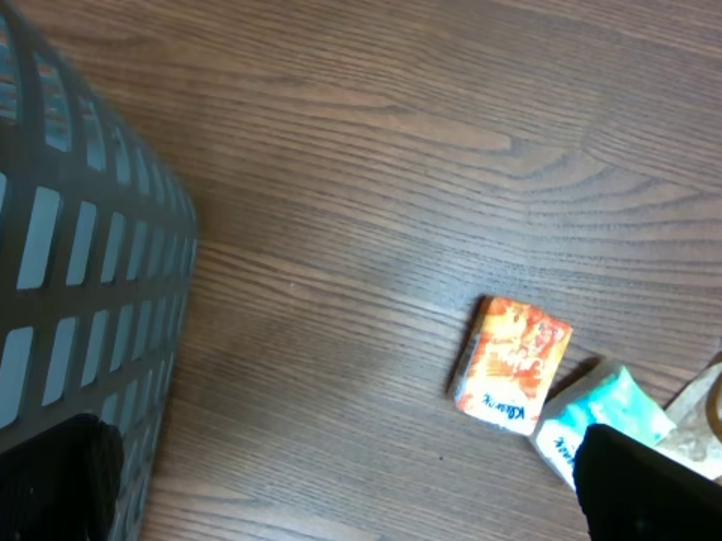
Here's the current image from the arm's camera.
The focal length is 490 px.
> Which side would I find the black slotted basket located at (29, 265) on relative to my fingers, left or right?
left
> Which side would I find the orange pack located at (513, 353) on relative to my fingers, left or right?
right
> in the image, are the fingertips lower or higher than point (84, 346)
lower
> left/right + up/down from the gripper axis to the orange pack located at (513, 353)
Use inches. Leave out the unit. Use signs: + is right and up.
(4.2, -4.2)
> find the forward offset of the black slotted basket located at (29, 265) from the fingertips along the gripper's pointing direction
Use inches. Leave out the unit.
1.4
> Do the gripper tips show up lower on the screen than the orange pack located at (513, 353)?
yes
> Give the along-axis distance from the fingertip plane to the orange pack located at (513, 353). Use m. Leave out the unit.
0.180
